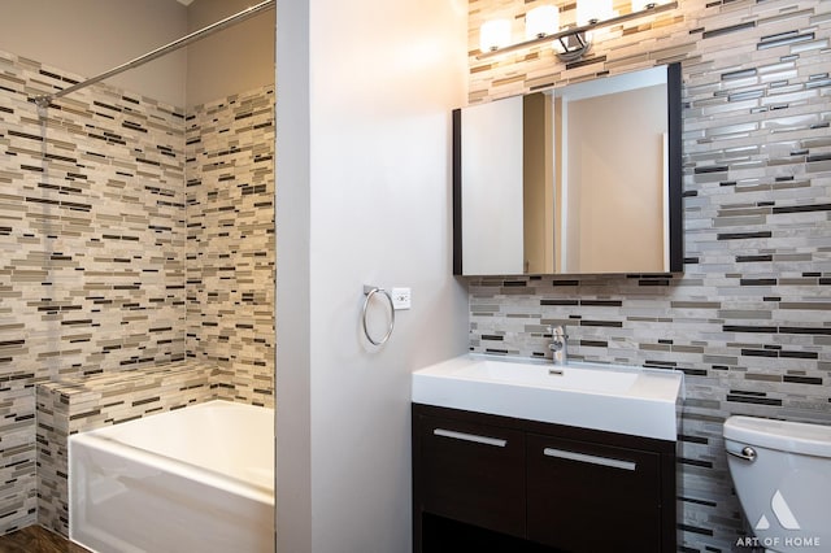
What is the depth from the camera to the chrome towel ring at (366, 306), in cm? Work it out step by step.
Edges: (379, 287), (375, 347)
True span parallel to the image plane ≈ 20.5 cm
Span in the image = sqrt((379 - 375)^2 + (347 - 287)^2) = 60 px
Focal length ≈ 490 px
Depth = focal length * true span / span in the image = 490 * 20.5 / 60 = 167.4 cm
